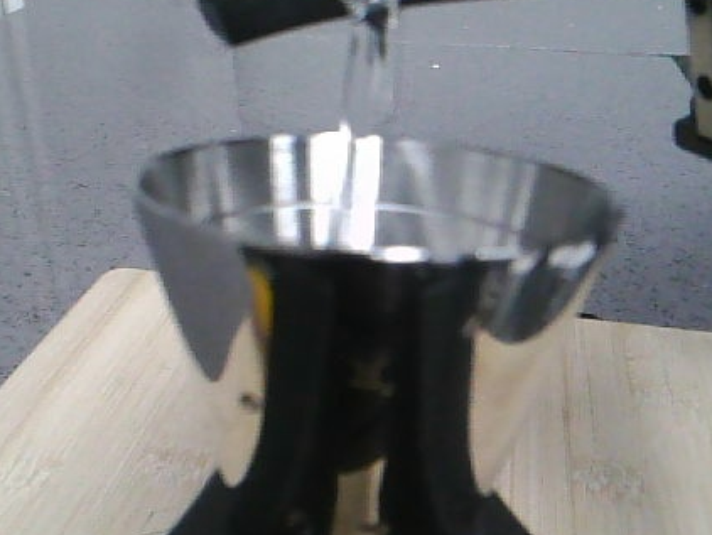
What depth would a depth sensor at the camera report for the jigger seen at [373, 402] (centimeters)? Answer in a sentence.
Looking through the camera, the jigger seen at [373, 402] is about 6.9 centimetres away.
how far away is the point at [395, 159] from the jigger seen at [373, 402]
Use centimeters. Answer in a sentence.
The distance from the jigger seen at [373, 402] to the point at [395, 159] is 4.1 centimetres.
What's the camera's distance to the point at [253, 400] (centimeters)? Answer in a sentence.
The estimated depth of the point at [253, 400] from the camera is 7.3 centimetres.
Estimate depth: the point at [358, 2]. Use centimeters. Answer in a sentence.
The point at [358, 2] sits 9.3 centimetres from the camera.
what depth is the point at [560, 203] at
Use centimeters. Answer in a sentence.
The camera sees the point at [560, 203] at a depth of 10.8 centimetres.
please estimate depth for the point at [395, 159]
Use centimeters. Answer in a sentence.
From the look of it, the point at [395, 159] is 10.2 centimetres from the camera.
